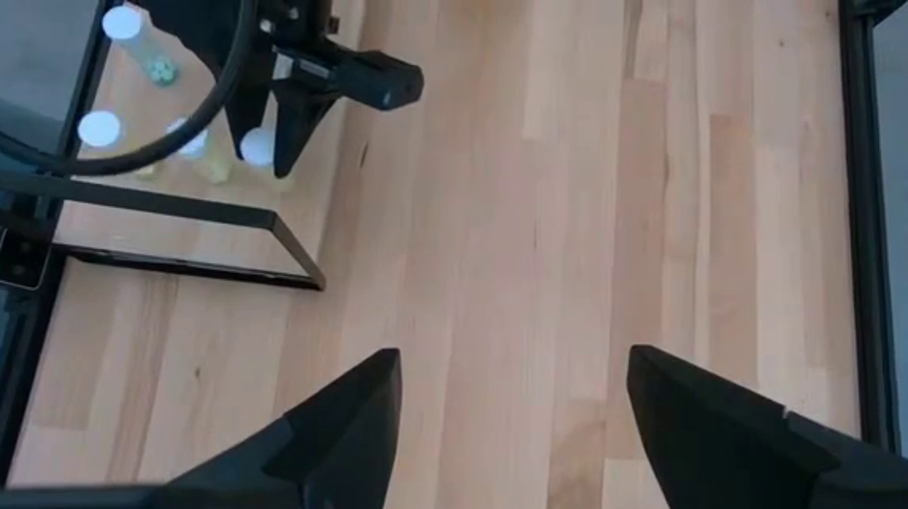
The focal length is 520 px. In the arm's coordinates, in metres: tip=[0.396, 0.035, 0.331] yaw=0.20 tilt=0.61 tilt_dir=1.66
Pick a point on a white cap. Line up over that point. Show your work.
White cap: at (100, 124)
Where the gripper would land: (450, 400)
Offset right in the image ≈ -0.246 m
Offset up in the image ≈ 0.179 m
Image right, in the arm's axes = (cos(yaw), sin(yaw)) = (cos(0.20), sin(0.20)) = (0.980, 0.199)
Image up, in the arm's axes = (-sin(yaw), cos(yaw)) = (-0.199, 0.980)
Move = offset right × image right + offset up × image up = -0.246 × (0.980, 0.199) + 0.179 × (-0.199, 0.980) = (-0.277, 0.126) m
New position = tip + move = (0.396, 0.035) + (-0.277, 0.126) = (0.119, 0.161) m
Distance to move = √((-0.277)² + 0.126²) = 0.304 m
Lined up already (within 0.02 m)? 0.304 ≥ 0.02, so no
